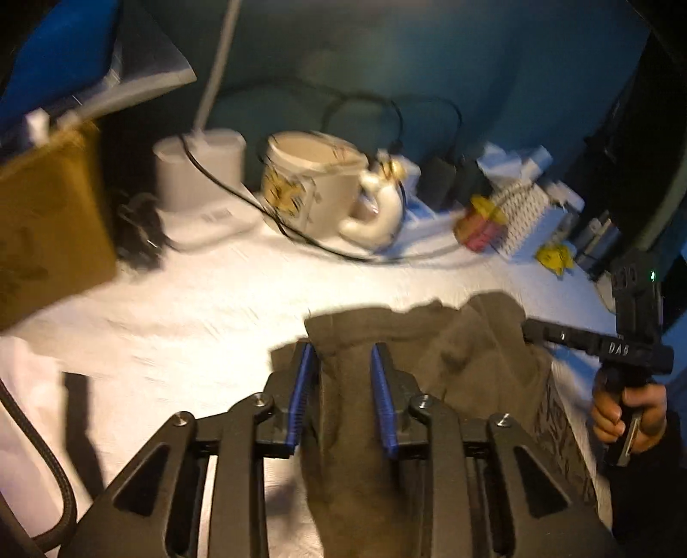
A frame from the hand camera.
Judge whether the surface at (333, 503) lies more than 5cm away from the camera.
yep
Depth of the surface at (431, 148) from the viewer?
28cm
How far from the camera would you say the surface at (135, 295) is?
16cm
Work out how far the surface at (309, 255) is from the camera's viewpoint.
24cm
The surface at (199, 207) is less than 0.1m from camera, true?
nope
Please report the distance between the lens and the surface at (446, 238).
33cm
